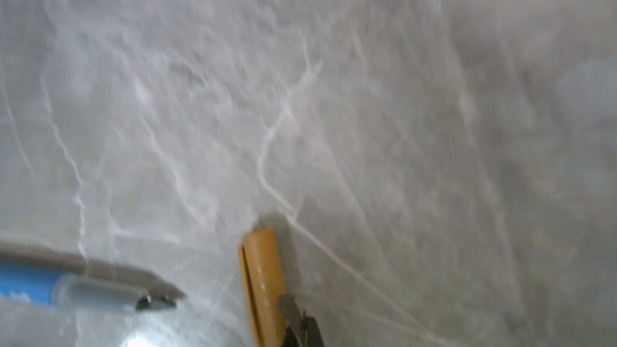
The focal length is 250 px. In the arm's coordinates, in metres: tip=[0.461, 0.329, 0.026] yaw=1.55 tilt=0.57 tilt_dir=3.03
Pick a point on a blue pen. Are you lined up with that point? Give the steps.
Blue pen: at (15, 281)
Where the gripper would land: (295, 316)
Error right in the picture ≈ -0.107 m
Error up in the picture ≈ 0.019 m
Picture right, in the arm's axes = (cos(yaw), sin(yaw)) = (cos(1.55), sin(1.55)) = (0.021, 1.000)
Picture up, in the arm's axes = (-sin(yaw), cos(yaw)) = (-1.000, 0.021)
Move = error right × picture right + error up × picture up = -0.107 × (0.021, 1.000) + 0.019 × (-1.000, 0.021) = (-0.021, -0.107) m
Goal = tip + move = (0.461, 0.329) + (-0.021, -0.107) = (0.440, 0.222) m
Length of the move = √((-0.021)² + (-0.107)²) = 0.109 m
Lined up (within 0.02 m)? 0.109 ≥ 0.02, so no
